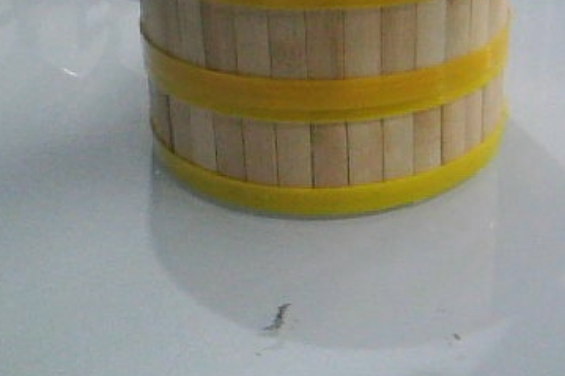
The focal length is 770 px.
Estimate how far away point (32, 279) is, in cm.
36.2
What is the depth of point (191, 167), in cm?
41.5
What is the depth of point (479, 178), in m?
0.438
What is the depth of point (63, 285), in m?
0.359
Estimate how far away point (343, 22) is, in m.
0.361
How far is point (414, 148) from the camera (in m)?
0.400
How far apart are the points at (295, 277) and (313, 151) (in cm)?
6.2
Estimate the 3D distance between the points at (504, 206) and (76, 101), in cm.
30.5
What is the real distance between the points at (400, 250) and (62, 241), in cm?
17.0
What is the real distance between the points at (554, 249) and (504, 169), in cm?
7.7
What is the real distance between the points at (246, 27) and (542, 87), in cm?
25.8
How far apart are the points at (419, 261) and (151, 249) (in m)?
0.132
